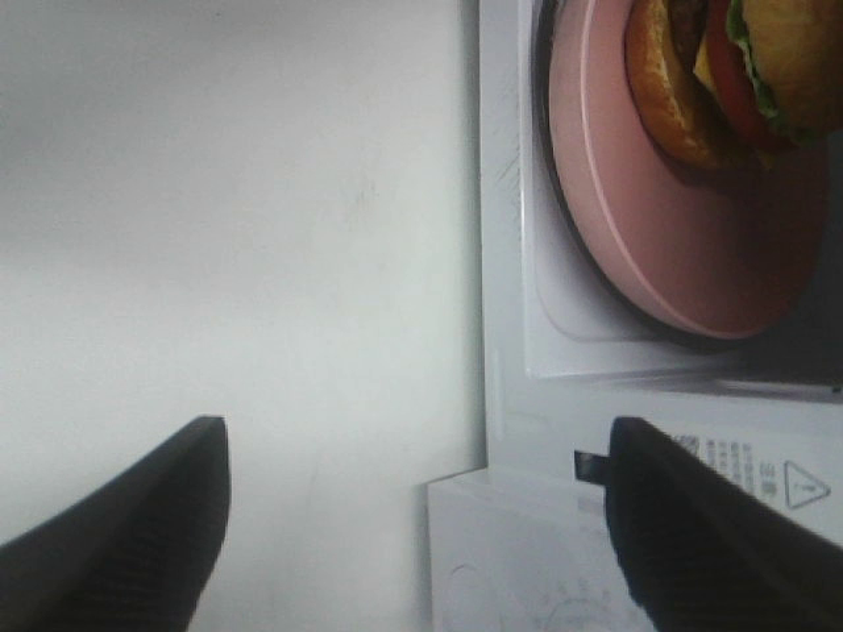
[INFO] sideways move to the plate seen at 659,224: 12.0 cm right
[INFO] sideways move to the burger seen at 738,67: 13.2 cm right
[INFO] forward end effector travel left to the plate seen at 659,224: 20.8 cm
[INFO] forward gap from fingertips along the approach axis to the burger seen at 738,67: 17.9 cm
